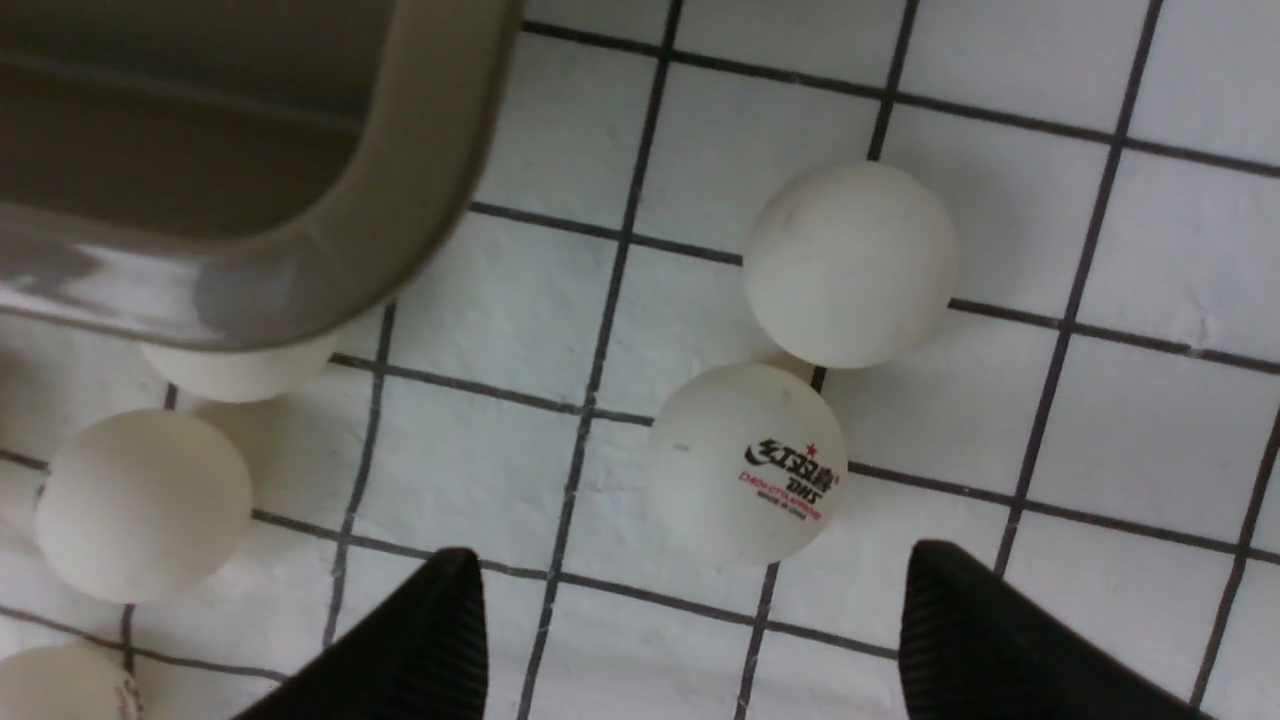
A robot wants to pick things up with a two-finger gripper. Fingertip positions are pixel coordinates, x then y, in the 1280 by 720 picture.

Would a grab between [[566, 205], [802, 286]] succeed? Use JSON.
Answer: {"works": false, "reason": "finger_hits_object"}

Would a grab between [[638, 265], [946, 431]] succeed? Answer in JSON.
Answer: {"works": false, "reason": "blocked"}

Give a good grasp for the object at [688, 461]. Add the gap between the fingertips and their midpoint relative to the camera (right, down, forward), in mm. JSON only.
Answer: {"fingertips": [[614, 473], [995, 272]], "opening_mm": 88, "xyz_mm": [29, 0, 189]}

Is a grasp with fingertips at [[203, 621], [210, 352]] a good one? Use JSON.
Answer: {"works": false, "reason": "blocked"}

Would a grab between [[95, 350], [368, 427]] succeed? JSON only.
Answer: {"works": false, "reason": "slips"}

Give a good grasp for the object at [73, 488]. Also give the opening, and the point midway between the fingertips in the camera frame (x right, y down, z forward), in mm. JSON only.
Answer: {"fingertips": [[131, 359], [246, 612]], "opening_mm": 61, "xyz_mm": [-104, 24, 201]}

